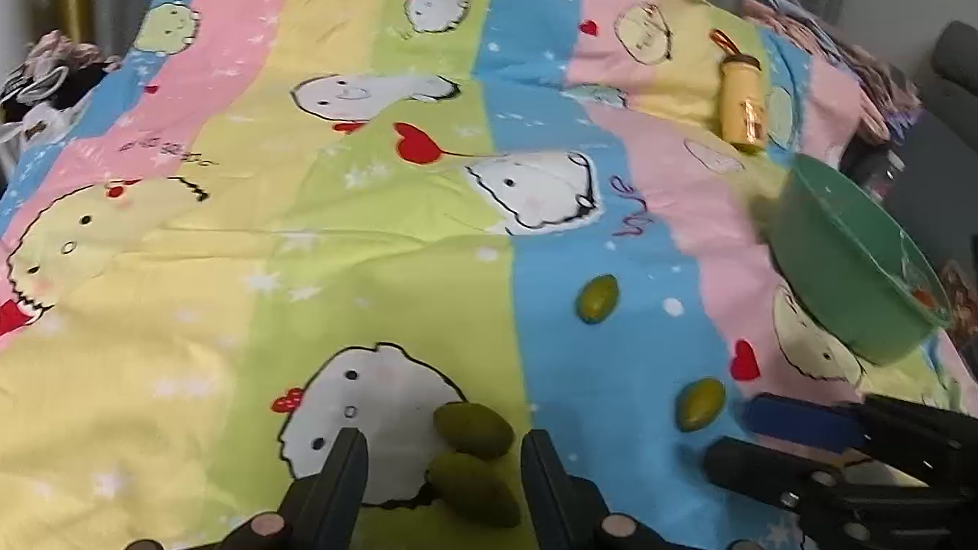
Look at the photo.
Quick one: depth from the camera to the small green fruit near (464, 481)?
Approx. 13.8 cm

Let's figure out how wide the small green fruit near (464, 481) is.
Approx. 1.8 cm

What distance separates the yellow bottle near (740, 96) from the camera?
Approx. 45.4 cm

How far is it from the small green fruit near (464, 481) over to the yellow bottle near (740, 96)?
Approx. 62.8 cm

